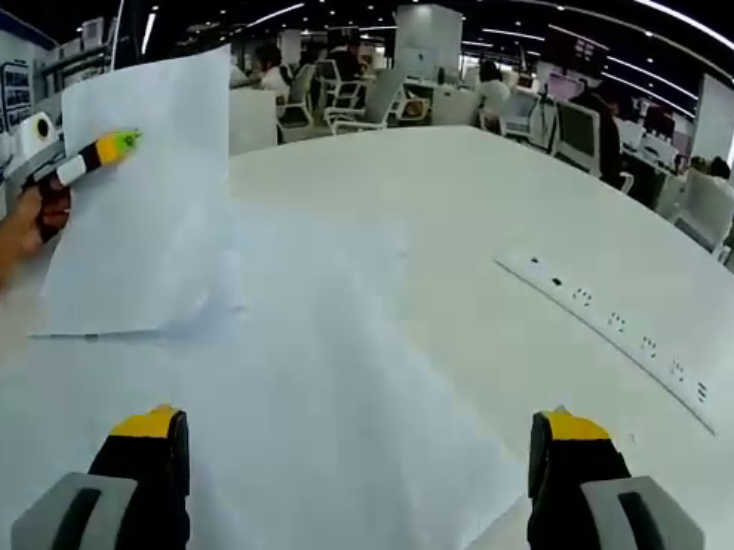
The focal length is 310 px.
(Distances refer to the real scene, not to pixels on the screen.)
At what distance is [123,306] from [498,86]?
3.675 m

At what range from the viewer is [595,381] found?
166 mm

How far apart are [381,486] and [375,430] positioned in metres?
0.031

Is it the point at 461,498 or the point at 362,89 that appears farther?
the point at 362,89

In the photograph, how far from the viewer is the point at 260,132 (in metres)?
1.861

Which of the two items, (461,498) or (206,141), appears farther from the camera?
(206,141)

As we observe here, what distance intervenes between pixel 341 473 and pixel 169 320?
158 millimetres

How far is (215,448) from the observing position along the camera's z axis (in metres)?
0.127

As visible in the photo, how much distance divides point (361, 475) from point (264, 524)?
0.052 m

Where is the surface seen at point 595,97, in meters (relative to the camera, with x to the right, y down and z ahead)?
(1.336, -1.034, 1.226)

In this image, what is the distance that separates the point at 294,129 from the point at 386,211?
2142 millimetres

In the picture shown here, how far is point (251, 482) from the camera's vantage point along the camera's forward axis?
116mm

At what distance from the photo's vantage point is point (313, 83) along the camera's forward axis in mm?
2323

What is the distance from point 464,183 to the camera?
431mm

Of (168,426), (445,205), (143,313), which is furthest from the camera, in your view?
(445,205)

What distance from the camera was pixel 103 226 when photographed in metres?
0.209

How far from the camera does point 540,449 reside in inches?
2.97

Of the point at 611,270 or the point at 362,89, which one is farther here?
the point at 362,89

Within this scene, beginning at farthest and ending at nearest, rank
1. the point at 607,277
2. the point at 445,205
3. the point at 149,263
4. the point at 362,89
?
the point at 362,89
the point at 445,205
the point at 607,277
the point at 149,263

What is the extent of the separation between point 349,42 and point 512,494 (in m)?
5.203

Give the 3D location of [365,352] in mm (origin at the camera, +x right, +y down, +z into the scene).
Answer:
(-1, 47, 187)

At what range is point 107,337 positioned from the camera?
0.169m

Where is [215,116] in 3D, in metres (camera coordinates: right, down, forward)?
(-0.138, -0.146, 0.236)
